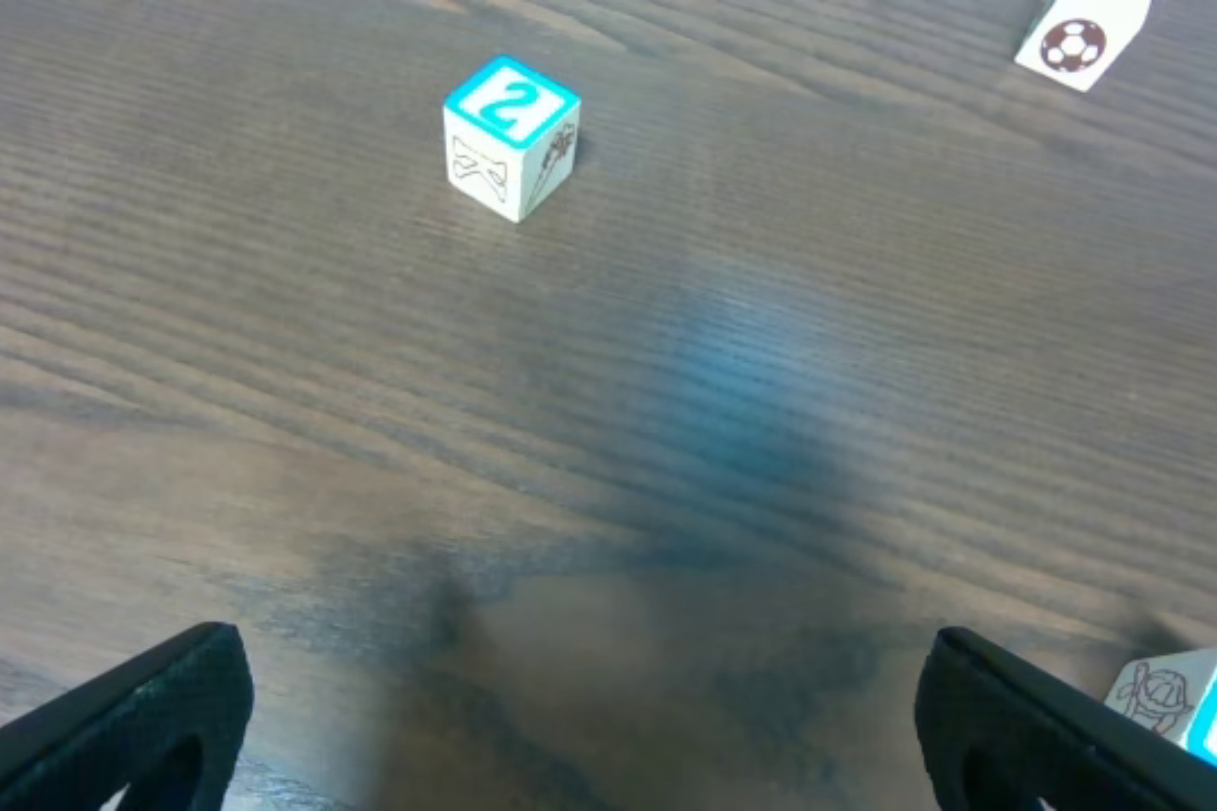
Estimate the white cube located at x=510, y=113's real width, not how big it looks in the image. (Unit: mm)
about 43 millimetres
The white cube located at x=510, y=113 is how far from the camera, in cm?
about 21 centimetres
